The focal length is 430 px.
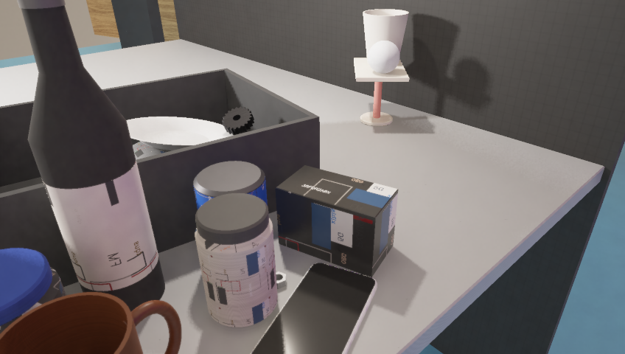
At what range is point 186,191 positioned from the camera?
19.83 inches

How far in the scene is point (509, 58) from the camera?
0.746 m

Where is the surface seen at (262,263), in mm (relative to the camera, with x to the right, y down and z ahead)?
(-45, 77, 386)

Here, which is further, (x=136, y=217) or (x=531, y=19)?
(x=531, y=19)

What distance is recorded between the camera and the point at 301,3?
108.1cm

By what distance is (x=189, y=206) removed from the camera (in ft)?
1.685

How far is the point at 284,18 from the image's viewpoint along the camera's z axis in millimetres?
1148

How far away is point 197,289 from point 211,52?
111.7 cm

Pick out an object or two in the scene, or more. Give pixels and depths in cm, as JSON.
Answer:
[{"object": "bottle", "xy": [88, 166], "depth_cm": 34.7}, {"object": "plate", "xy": [174, 131], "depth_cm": 64.9}, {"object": "gear", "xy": [238, 120], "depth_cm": 62.0}, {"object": "jar", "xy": [236, 259], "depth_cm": 37.0}]

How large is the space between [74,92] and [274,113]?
1.139 ft

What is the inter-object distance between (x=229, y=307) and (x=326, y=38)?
2.657 ft

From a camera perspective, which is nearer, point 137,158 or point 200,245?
point 200,245

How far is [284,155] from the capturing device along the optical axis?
22.11 inches

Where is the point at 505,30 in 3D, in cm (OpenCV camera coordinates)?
(32.7, -24.7, 73.5)

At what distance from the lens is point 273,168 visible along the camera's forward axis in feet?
1.839

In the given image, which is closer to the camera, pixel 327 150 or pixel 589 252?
pixel 327 150

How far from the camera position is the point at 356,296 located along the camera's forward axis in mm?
437

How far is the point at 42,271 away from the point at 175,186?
18.2 centimetres
